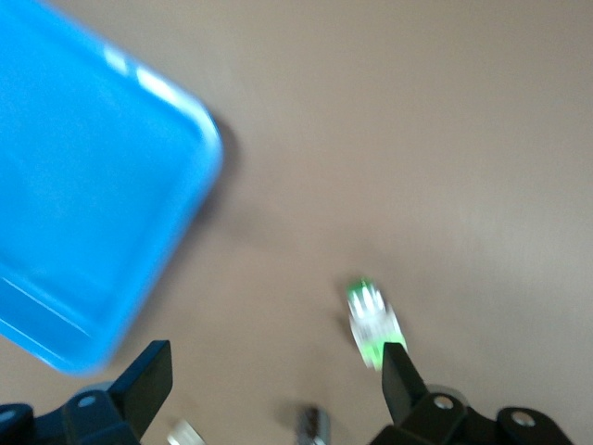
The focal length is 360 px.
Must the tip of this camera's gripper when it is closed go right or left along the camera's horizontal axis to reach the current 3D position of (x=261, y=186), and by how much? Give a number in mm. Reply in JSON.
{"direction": "left", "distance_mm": 22}

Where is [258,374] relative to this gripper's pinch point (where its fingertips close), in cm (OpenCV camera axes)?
(-2.8, 7.5, 16.9)

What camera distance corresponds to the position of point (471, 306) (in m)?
0.307

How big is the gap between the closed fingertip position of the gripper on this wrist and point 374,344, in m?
0.146

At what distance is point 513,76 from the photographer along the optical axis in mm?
279

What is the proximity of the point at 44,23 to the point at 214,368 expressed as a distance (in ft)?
1.040

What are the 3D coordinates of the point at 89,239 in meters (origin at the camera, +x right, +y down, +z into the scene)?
(-0.193, 0.012, 0.328)

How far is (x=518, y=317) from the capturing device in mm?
305

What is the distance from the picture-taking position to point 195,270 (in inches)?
12.73

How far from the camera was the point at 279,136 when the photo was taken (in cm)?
30.1

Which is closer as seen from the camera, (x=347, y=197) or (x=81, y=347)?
(x=347, y=197)

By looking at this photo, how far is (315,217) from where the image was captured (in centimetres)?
30.8

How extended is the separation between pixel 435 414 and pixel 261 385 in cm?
26.5

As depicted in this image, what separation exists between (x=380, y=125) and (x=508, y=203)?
0.123 metres

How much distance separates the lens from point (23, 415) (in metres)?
0.097

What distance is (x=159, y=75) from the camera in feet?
0.992

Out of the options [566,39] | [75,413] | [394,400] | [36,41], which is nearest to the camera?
[75,413]

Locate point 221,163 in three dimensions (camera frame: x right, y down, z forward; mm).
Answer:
(-66, -54, 307)

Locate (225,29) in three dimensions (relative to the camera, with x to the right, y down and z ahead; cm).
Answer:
(-6.1, -16.2, 29.3)

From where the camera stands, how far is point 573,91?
0.906ft

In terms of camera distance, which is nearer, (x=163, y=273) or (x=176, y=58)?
(x=176, y=58)

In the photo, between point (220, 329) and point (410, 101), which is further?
point (220, 329)

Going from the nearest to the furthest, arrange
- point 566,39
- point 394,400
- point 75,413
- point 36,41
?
point 75,413, point 394,400, point 566,39, point 36,41

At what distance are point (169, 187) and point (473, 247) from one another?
26.6cm

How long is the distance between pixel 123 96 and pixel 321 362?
0.957 feet

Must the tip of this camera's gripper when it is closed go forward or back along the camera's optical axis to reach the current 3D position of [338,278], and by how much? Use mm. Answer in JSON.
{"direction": "forward", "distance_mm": 149}

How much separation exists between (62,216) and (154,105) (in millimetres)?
136
